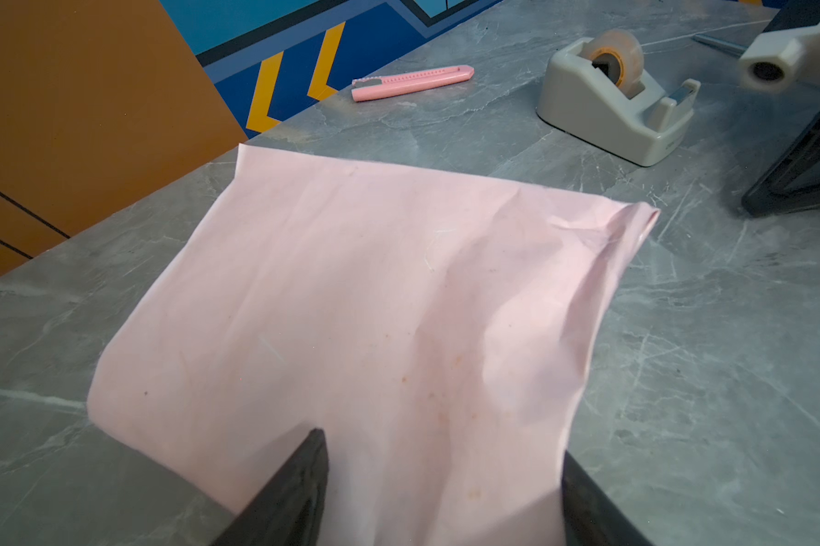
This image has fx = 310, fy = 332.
Which way, left or right, should you tell someone standing in front of the camera and facing it to turn so the beige tape dispenser is straight ahead? left
If the left half of the photo were blacked out, could you still see the beige tape dispenser? yes
